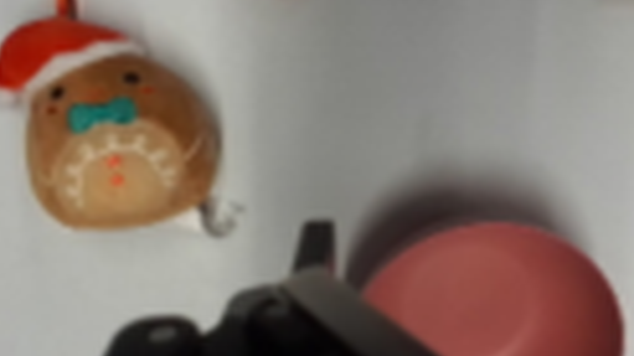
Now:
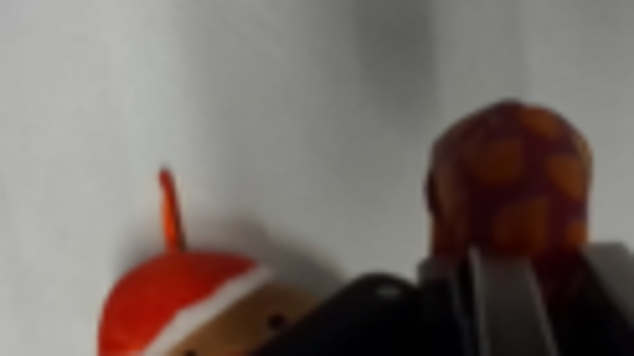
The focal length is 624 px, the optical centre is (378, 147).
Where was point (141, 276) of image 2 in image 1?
[30, 28]
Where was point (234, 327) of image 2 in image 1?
[97, 74]
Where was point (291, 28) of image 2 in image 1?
out of view
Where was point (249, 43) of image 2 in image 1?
out of view
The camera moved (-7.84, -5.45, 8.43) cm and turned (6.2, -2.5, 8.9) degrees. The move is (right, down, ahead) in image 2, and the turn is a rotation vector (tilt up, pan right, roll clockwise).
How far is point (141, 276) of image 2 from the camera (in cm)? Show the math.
In image 1: (30, 28)
Lens distortion: small
Corrected for the turn = (30, 28) rotated by (-6.2, 2.5, -8.9) degrees = (59, 150)
Disparity in y = 150 - 276 = -126 px
Pixels from centre = 150 - 147 = 3 px
Depth = (focal length × move down - pixels from centre × move ahead) / disparity = (624 × (-5.45) - 3 × 8.43) / (-126) = (-3400.8 - 25.29) / (-126) = -3426.09 / (-126) = 27.2 cm
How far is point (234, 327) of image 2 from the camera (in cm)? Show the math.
In image 1: (97, 74)
Lens distortion: small
Corrected for the turn = (97, 74) rotated by (-6.2, 2.5, -8.9) degrees = (127, 184)
Disparity in y = 184 - 327 = -143 px
Pixels from centre = 184 - 147 = 37 px
Depth = (focal length × move down - pixels from centre × move ahead) / disparity = (624 × (-5.45) - 37 × 8.43) / (-143) = (-3400.8 - 311.91) / (-143) = -3712.71 / (-143) = 26.0 cm
